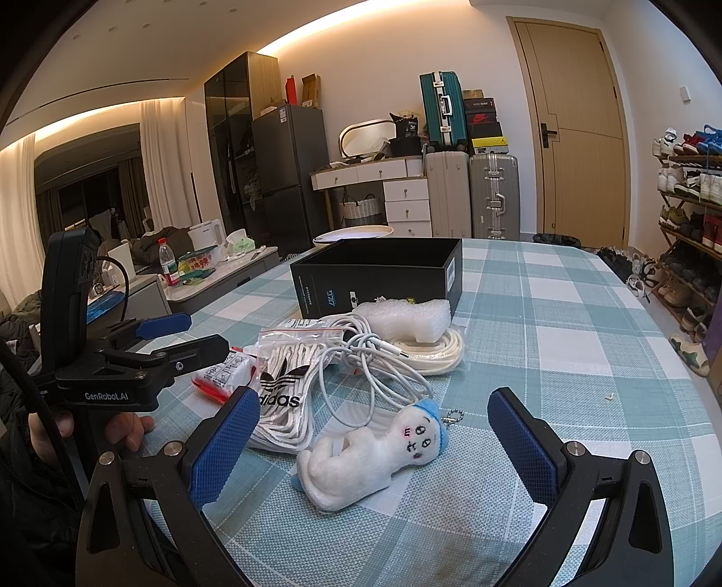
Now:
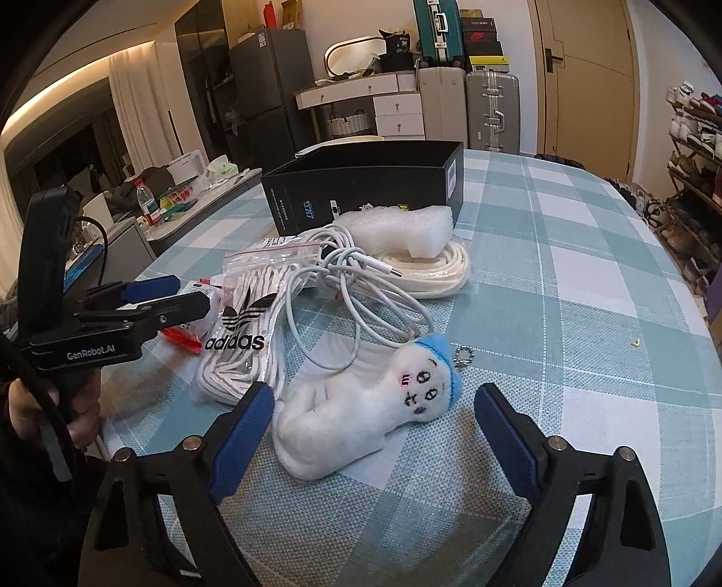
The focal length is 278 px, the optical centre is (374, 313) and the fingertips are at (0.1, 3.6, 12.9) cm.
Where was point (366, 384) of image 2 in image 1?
[378, 437]
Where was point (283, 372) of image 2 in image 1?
[312, 426]
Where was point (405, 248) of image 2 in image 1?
[412, 335]
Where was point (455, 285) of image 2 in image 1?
[451, 364]
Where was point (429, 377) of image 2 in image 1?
[425, 430]
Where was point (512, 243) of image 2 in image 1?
[502, 326]
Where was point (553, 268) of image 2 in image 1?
[537, 345]
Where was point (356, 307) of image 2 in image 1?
[373, 380]
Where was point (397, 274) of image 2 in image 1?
[405, 356]
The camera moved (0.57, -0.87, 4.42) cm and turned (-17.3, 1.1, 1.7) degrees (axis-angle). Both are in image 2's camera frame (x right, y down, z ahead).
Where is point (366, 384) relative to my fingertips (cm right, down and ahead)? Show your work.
Match in image 1: (378, 437)
Lens distortion: too large to triangulate
Depth by eye ~ 11.5 cm
Right of the camera = (x - centre x) * depth / focal length = (366 - 374) * 11.5 / 278 = -0.3 cm
Down from the camera = (y - centre y) * depth / focal length = (384 - 313) * 11.5 / 278 = 2.9 cm
From the fingertips = (right, down, depth) - fingertips = (-0.3, 2.9, 11.5) - (0.1, 3.6, 12.9) = (-0.4, -0.7, -1.4) cm
If I closed now, would that point be between the fingertips? yes
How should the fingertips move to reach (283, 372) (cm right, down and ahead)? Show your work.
Match in image 1: (312, 426)
Lens distortion: too large to triangulate
Depth by eye ~ 14.3 cm
Right of the camera ~ -5.0 cm
Down from the camera ~ 3.2 cm
From the fingertips = (right, down, depth) - fingertips = (-5.0, 3.2, 14.3) - (0.1, 3.6, 12.9) = (-5.1, -0.4, 1.4) cm
If I closed now, would that point be between the fingertips? no
